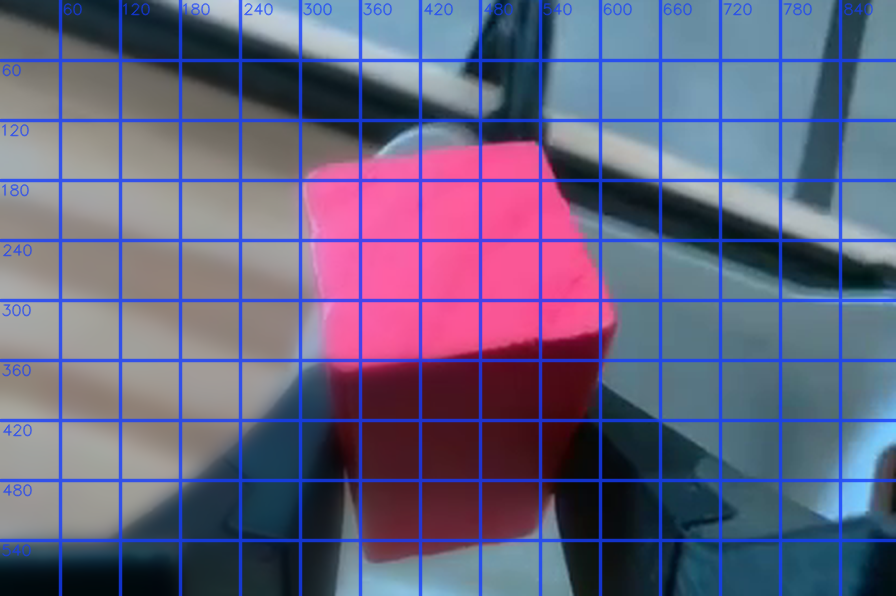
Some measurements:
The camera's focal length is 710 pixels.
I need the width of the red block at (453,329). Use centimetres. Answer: Approx. 2.9 cm.
